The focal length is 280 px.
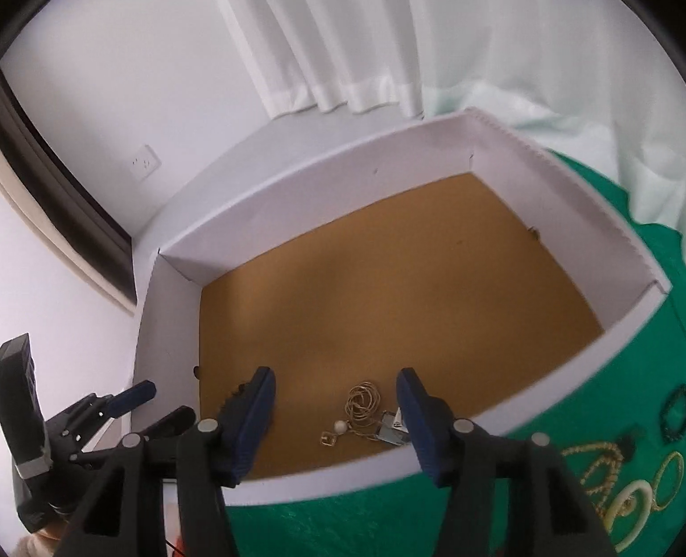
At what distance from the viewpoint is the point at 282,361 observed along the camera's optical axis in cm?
27.0

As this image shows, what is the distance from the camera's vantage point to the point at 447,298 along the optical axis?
0.26 m

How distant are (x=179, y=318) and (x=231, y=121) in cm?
72.4

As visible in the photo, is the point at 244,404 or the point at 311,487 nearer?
the point at 244,404

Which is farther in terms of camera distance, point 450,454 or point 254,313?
point 254,313

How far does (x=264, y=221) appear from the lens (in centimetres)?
33.5

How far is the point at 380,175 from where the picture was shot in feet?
1.09

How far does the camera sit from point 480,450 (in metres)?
0.06

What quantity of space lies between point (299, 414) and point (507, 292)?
236 mm

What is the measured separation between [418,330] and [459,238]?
122mm

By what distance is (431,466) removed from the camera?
6.5cm

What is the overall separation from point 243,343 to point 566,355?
34.4 cm

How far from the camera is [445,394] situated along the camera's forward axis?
0.20 meters

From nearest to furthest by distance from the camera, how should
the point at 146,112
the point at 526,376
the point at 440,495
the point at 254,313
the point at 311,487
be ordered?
the point at 311,487
the point at 440,495
the point at 526,376
the point at 254,313
the point at 146,112

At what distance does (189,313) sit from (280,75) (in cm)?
75.6

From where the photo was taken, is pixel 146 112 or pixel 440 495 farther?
pixel 146 112

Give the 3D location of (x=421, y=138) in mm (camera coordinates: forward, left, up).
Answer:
(298, -97, 174)

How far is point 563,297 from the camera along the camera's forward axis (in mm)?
212

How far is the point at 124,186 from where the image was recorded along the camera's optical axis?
0.59m

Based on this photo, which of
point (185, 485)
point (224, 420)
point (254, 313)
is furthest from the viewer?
point (254, 313)

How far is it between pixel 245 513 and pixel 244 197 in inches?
13.64

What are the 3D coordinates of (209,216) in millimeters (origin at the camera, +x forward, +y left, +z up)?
(306, 165, 79)

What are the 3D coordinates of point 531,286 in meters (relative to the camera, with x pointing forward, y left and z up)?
(0.232, -0.194, -0.005)
